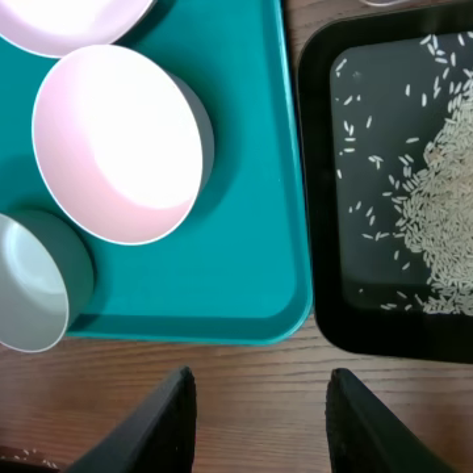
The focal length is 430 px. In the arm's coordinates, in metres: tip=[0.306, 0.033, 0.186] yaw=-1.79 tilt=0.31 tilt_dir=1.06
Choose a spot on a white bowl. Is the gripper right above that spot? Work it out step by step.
White bowl: pixel (50, 26)
Going straight down, the gripper lands at: (351, 191)
Error right in the image ≈ -0.205 m
Error up in the image ≈ 0.101 m
Image right, in the arm's axes = (cos(yaw), sin(yaw)) = (cos(-1.79), sin(-1.79)) = (-0.217, -0.976)
Image up, in the arm's axes = (-sin(yaw), cos(yaw)) = (0.976, -0.217)
Move = error right · image right + error up · image up = -0.205 · (-0.217, -0.976) + 0.101 · (0.976, -0.217) = (0.143, 0.178) m
Target = tip + move = (0.306, 0.033) + (0.143, 0.178) = (0.449, 0.211) m
Distance to move = √(0.143² + 0.178²) = 0.228 m
Lined up (within 0.02 m)? 0.228 ≥ 0.02, so no
